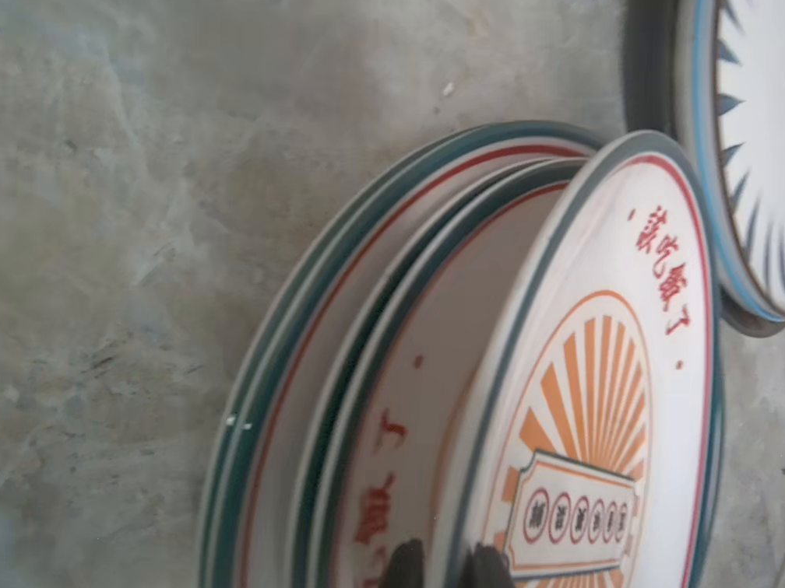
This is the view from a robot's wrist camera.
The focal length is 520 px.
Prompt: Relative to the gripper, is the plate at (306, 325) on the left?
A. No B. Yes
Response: B.

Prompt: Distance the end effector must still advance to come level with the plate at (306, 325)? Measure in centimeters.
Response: 2.6 cm

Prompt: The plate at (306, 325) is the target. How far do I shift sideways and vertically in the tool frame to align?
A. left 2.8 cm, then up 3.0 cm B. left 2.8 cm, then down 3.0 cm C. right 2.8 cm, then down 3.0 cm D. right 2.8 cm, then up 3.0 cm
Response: A.

